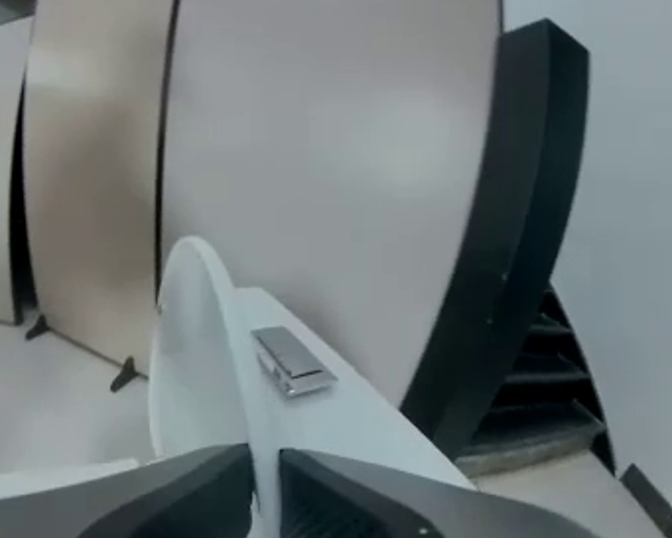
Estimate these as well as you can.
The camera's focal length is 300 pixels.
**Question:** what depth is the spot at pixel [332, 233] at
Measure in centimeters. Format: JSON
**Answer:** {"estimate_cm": 77.8}

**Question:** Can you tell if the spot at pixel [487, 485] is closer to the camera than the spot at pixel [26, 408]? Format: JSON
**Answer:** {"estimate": false}

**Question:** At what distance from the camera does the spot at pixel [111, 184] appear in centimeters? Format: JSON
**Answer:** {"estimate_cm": 85.4}

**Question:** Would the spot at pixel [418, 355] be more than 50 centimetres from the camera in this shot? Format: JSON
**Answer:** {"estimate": true}

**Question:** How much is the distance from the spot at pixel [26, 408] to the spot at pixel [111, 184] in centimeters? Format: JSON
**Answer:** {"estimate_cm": 92.3}

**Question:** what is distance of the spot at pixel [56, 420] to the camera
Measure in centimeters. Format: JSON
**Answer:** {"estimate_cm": 67.6}

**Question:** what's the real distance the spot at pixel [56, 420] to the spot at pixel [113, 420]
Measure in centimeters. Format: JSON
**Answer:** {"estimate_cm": 22.1}

